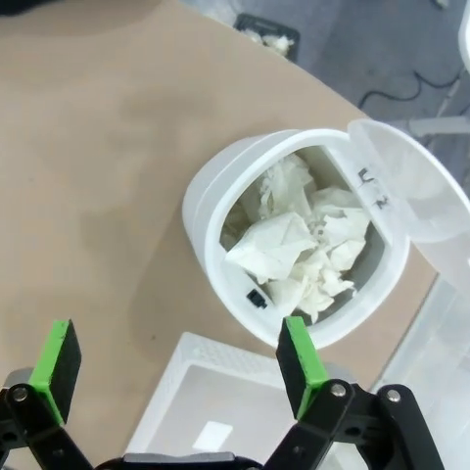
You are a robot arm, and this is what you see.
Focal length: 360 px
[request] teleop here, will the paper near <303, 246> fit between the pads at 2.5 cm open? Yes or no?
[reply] no
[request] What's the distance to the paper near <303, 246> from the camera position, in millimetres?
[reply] 224 mm
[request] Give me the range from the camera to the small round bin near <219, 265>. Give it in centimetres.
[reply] 20.2 cm
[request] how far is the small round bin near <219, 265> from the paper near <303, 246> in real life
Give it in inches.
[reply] 2.3 in
